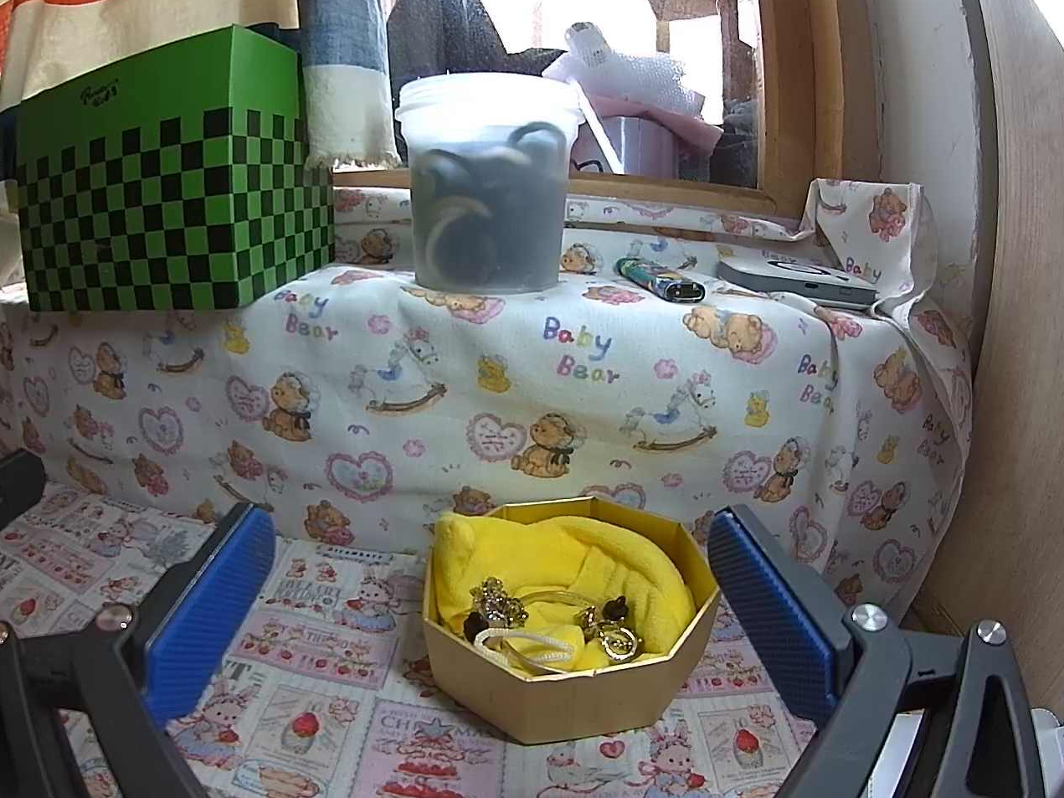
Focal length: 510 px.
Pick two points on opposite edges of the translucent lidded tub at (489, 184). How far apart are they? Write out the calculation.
True span ~ 7.7 cm
Opposite edges: (411, 183), (567, 183)
Span in pixels = 567 - 411 = 156 px
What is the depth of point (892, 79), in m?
0.253
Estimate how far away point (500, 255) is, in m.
0.239
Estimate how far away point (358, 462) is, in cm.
25.2
